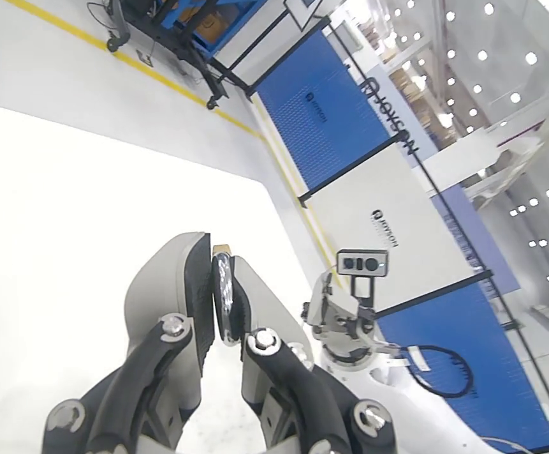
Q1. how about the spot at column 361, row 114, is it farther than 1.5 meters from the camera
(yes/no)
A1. Yes

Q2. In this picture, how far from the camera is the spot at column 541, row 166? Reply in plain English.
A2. It's about 5.35 meters away.

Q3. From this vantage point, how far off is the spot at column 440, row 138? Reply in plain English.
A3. It's about 5.39 meters away.

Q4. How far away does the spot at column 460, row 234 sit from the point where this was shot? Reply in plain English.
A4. It's 2.85 meters away.

